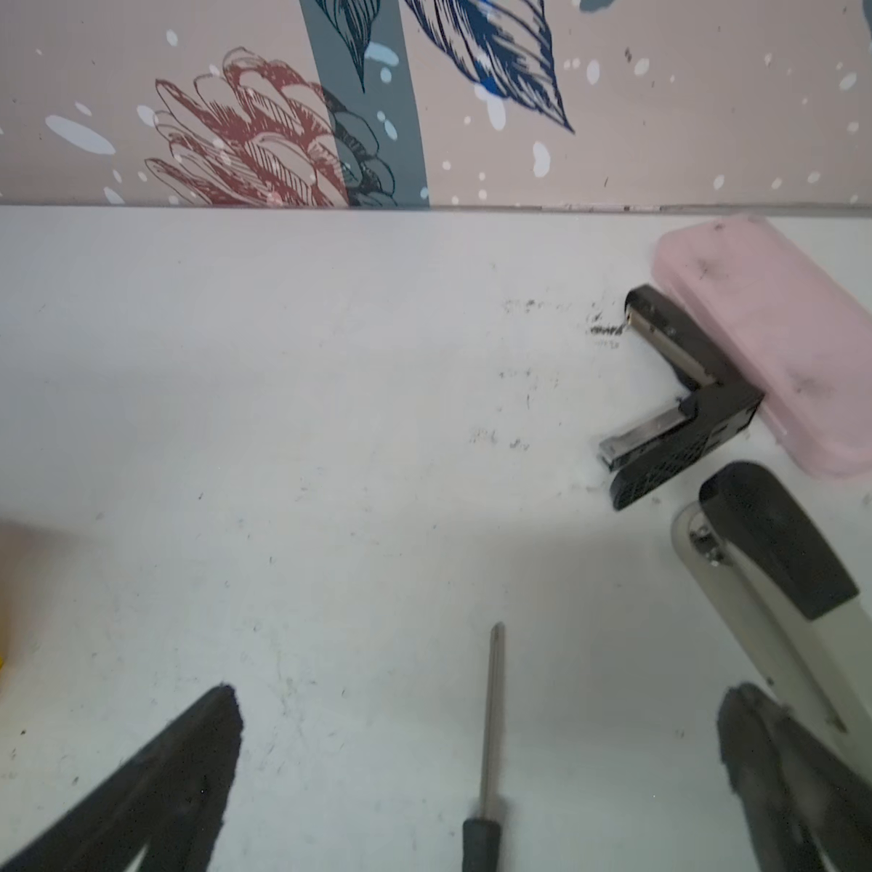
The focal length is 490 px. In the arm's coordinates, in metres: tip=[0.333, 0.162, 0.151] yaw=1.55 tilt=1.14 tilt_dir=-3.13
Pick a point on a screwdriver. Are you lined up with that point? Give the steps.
Screwdriver: pixel (479, 828)
Where the gripper would land if lowered straight down: (501, 781)
Error right in the image ≈ -0.009 m
Error up in the image ≈ -0.015 m
Image right, in the arm's axes = (cos(yaw), sin(yaw)) = (cos(1.55), sin(1.55)) = (0.021, 1.000)
Image up, in the arm's axes = (-sin(yaw), cos(yaw)) = (-1.000, 0.021)
Move = error right · image right + error up · image up = -0.009 · (0.021, 1.000) + (-0.015) · (-1.000, 0.021) = (0.015, -0.009) m
New position = tip + move = (0.333, 0.162) + (0.015, -0.009) = (0.348, 0.153) m
Length of the move = √(0.015² + (-0.009)²) = 0.017 m
Lined up (within 0.02 m)? 0.017 < 0.02, so yes
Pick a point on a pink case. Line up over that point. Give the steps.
Pink case: pixel (861, 407)
Where the gripper would land if lowered straight down: (501, 781)
Error right in the image ≈ 0.199 m
Error up in the image ≈ 0.151 m
Image right, in the arm's axes = (cos(yaw), sin(yaw)) = (cos(1.55), sin(1.55)) = (0.021, 1.000)
Image up, in the arm's axes = (-sin(yaw), cos(yaw)) = (-1.000, 0.021)
Move = error right · image right + error up · image up = 0.199 · (0.021, 1.000) + 0.151 · (-1.000, 0.021) = (-0.147, 0.202) m
New position = tip + move = (0.333, 0.162) + (-0.147, 0.202) = (0.186, 0.364) m
Length of the move = √((-0.147)² + 0.202²) = 0.250 m
Lined up before moving (within 0.02 m)? 0.250 ≥ 0.02, so no
